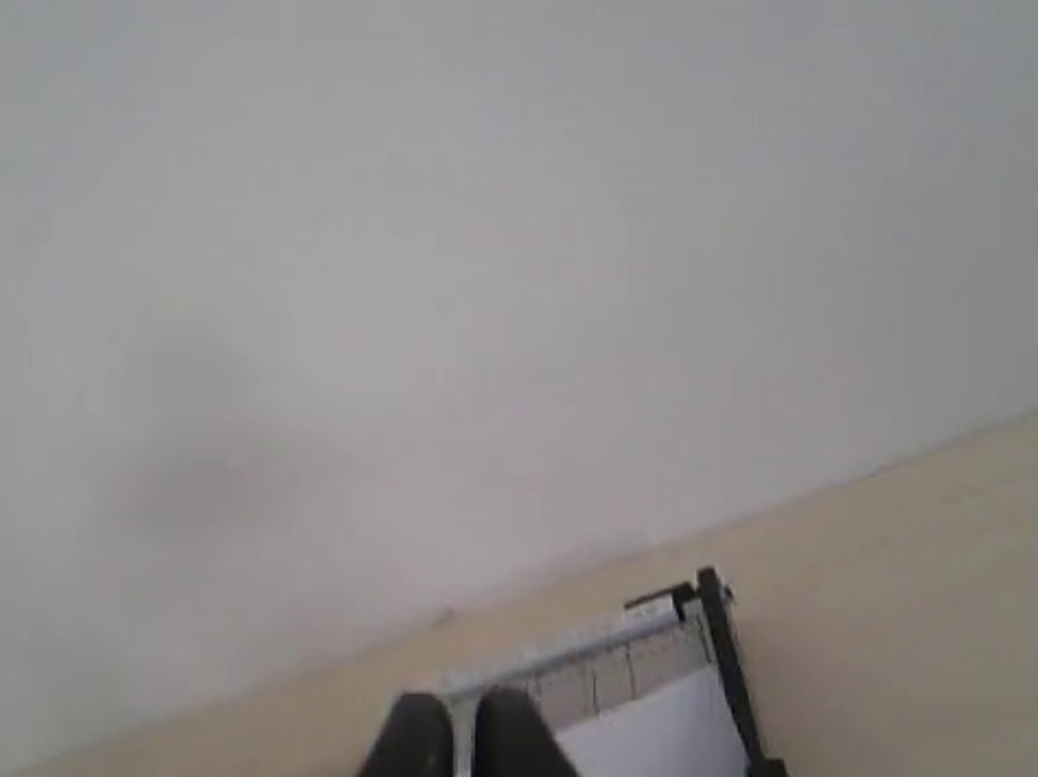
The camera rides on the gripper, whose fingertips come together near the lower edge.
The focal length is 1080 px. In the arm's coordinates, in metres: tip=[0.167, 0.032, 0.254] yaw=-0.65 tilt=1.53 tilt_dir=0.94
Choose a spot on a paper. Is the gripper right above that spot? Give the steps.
Paper: pixel (658, 758)
Going straight down, the gripper lands: below the image
Gap right in the image ≈ -0.022 m
Gap up in the image ≈ 0.298 m
Image right, in the arm's axes = (cos(yaw), sin(yaw)) = (cos(-0.65), sin(-0.65)) = (0.796, -0.605)
Image up, in the arm's axes = (-sin(yaw), cos(yaw)) = (0.605, 0.796)
Move = gap right × image right + gap up × image up = -0.022 × (0.796, -0.605) + 0.298 × (0.605, 0.796) = (0.163, 0.251) m
Goal = tip + move = (0.167, 0.032) + (0.163, 0.251) = (0.330, 0.283) m
Length of the move = √(0.163² + 0.251²) = 0.299 m
Lined up (within 0.02 m)? 0.299 ≥ 0.02, so no
